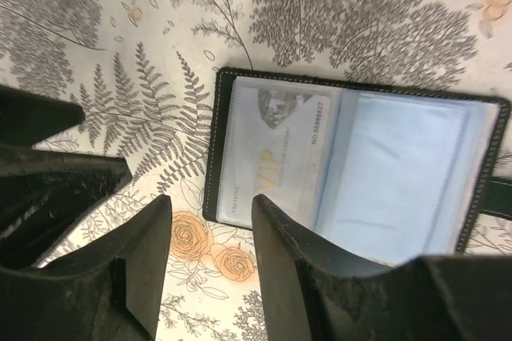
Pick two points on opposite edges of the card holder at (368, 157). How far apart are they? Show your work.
True size ≈ 15.6 cm
Edges: (209, 154), (485, 185)
Apparent size = √((485 − 209)² + (185 − 154)²) = 278 px
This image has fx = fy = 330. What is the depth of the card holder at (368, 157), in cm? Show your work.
Depth = focal length × true size / apparent size = 330 × 15.6 / 278 = 18.5 cm
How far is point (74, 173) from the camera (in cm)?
14.3
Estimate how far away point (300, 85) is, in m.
0.19
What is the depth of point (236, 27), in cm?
20.4
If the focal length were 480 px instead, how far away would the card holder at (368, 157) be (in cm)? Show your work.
Depth = focal length × true size / apparent size = 480 × 15.6 / 278 = 26.9 cm
